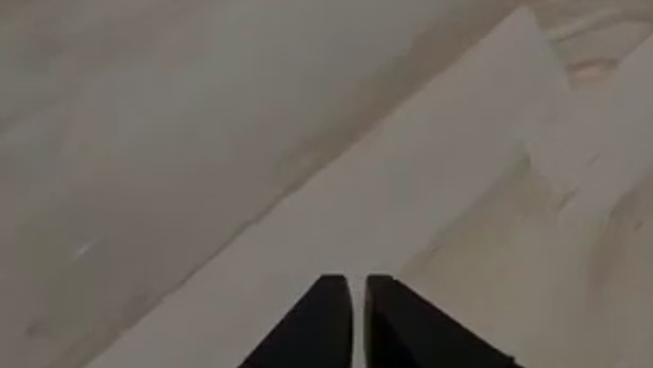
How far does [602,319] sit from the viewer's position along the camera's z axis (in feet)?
0.966

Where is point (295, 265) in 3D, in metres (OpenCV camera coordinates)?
(-0.011, 0.027, 0.232)

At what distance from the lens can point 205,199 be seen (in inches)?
8.60

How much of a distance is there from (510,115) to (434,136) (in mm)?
36

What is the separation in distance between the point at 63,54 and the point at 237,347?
105 mm

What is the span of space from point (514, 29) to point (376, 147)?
76mm

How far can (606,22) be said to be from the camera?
0.959ft

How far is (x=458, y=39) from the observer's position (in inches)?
10.22

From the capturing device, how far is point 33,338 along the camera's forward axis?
0.197 m

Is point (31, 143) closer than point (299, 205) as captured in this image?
Yes

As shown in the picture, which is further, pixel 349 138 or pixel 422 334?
pixel 349 138

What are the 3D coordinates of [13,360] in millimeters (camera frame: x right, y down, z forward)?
(-90, 51, 195)

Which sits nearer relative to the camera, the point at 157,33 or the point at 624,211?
the point at 157,33

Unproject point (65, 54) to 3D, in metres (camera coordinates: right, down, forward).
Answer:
(-0.076, -0.038, 0.200)

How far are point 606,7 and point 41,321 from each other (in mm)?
247

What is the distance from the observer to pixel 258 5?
22.5 centimetres

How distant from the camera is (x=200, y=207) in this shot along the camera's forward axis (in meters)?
0.218

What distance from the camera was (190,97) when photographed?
0.216 metres

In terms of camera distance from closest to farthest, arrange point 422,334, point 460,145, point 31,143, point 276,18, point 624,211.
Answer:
point 422,334 → point 31,143 → point 276,18 → point 460,145 → point 624,211

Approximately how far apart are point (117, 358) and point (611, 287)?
20.4 centimetres

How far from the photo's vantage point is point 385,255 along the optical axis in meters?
0.248

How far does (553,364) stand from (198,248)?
0.156 m

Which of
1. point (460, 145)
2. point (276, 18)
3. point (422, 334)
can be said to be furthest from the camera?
point (460, 145)
